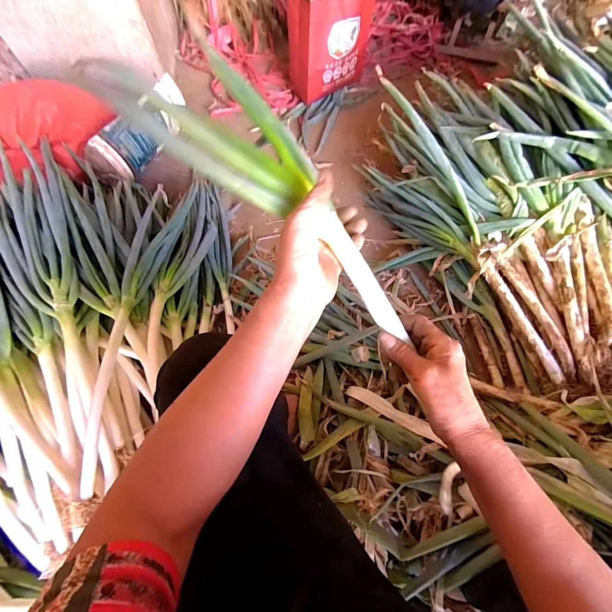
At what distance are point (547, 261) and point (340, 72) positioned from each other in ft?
3.17

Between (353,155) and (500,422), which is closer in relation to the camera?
(500,422)

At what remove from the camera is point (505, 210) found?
0.69 m

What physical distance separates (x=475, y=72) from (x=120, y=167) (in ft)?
4.55

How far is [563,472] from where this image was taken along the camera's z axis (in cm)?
51.9

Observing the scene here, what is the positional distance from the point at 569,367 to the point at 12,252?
117.1 cm

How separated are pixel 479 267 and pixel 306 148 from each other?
0.72 metres

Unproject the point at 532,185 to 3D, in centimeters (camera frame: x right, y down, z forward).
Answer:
(49.9, -26.5, 67.0)

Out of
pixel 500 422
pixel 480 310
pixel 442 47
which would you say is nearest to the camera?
pixel 500 422

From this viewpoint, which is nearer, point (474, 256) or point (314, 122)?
point (474, 256)

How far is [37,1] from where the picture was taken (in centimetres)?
93.8

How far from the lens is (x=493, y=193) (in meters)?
0.70

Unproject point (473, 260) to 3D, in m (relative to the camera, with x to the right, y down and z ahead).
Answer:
(0.387, -0.106, 0.701)

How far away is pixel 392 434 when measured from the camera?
2.128ft

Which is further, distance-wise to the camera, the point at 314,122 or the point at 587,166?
the point at 314,122

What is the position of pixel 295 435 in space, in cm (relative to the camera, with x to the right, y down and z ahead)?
(-2.2, 26.9, 63.2)

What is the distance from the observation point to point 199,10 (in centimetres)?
119.4

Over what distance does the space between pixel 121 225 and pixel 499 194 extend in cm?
92.3

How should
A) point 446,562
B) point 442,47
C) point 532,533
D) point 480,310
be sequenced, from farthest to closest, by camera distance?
point 442,47
point 480,310
point 446,562
point 532,533

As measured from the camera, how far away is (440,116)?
0.78 m

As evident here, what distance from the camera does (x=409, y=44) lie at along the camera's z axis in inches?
51.44

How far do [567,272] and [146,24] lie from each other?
147.9 cm

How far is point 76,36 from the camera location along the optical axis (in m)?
1.03
